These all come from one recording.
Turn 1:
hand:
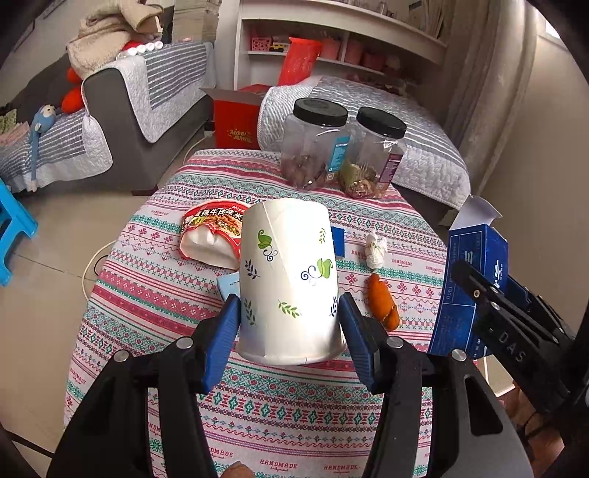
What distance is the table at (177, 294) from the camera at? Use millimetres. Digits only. 270
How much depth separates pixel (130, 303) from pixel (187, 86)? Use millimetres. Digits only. 467
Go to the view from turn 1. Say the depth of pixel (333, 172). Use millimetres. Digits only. 413
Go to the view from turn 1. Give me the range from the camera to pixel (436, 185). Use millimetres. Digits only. 464
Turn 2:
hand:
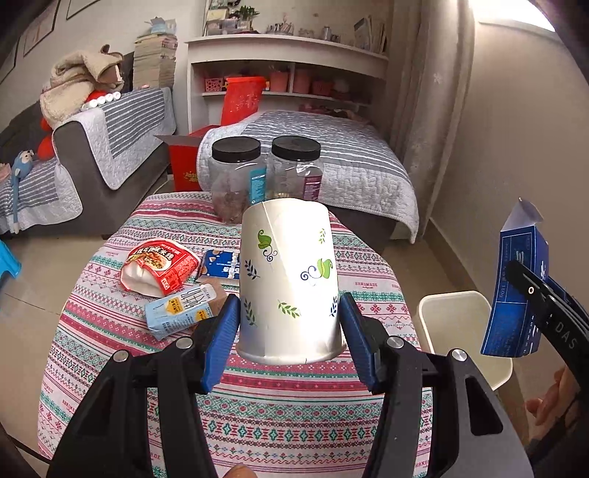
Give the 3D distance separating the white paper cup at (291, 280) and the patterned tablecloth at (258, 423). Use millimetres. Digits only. 222
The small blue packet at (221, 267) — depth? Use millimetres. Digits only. 349
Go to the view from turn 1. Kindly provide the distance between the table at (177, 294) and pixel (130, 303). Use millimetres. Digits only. 73
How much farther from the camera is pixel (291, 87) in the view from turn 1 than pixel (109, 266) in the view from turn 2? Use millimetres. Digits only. 152
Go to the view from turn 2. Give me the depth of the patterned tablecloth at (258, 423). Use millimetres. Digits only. 201
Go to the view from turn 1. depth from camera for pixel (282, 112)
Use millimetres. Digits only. 462
